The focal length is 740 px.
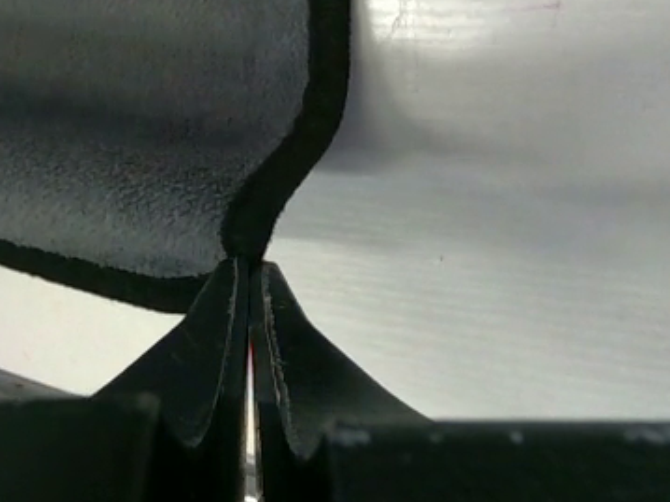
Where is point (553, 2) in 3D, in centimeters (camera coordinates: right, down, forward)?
(4.2, -4.9, 14.4)

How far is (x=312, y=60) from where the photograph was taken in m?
0.17

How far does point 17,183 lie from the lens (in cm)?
18.1

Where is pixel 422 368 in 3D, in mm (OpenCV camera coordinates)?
(24, 32, 211)

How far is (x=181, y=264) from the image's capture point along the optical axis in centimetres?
16.0

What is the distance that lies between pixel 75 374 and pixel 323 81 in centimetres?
19.2

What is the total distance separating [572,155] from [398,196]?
0.04 meters

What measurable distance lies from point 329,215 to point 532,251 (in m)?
0.05

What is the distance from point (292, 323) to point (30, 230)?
0.329 feet

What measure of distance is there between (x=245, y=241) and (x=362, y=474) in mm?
123

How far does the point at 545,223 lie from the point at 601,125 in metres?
0.03

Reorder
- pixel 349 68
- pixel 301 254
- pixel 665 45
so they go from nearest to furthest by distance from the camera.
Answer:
pixel 665 45 → pixel 349 68 → pixel 301 254

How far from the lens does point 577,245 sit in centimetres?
17.0

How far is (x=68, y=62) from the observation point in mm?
206

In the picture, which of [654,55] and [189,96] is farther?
[189,96]

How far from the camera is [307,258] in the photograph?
20.9 cm

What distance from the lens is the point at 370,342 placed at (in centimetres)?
21.5

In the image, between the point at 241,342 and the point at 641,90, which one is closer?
the point at 241,342

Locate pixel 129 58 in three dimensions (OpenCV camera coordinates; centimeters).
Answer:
(-5.7, -5.3, 19.5)

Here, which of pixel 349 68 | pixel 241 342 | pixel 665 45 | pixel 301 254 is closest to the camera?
pixel 241 342

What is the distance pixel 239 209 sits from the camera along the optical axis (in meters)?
0.16

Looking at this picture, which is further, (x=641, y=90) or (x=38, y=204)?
(x=38, y=204)

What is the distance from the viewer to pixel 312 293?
0.22 meters
